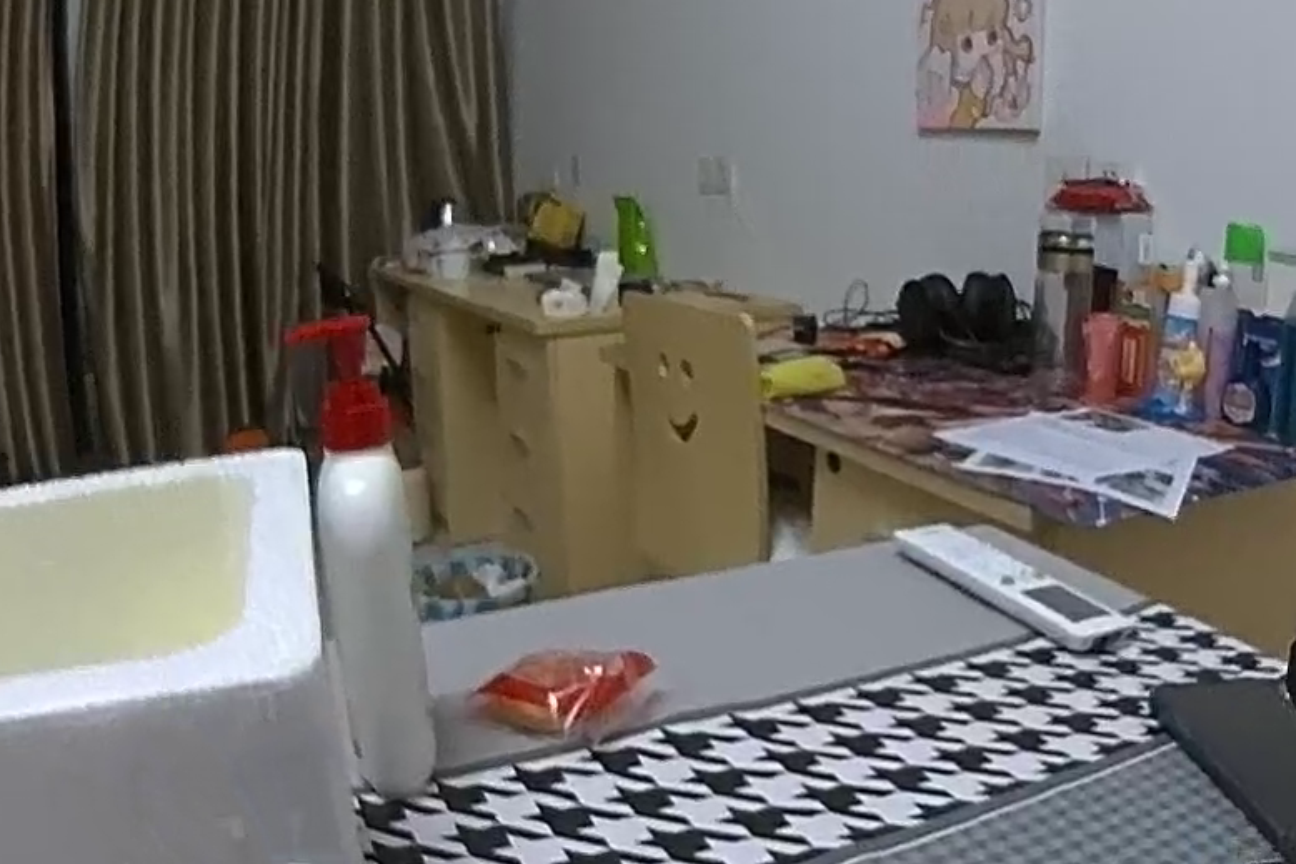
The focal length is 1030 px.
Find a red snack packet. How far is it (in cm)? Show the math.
Pixel: (557, 688)
Edge pixels: (475, 692), (632, 692)
Apparent size = 632 − 475 = 157 px
Physical size ≈ 7.6 cm
Distance from the camera = focal length × physical size ÷ apparent size = 1030 × 7.6 ÷ 157 = 49.9 cm
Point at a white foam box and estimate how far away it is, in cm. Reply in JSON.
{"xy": [2, 769], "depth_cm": 15.5}
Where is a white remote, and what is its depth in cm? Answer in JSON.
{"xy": [955, 551], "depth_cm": 66.7}
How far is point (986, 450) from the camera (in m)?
0.994
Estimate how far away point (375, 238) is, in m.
3.463
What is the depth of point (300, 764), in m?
0.186
